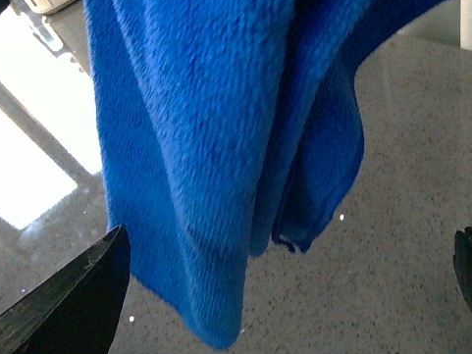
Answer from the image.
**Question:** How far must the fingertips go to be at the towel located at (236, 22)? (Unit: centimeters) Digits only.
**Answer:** 5.5

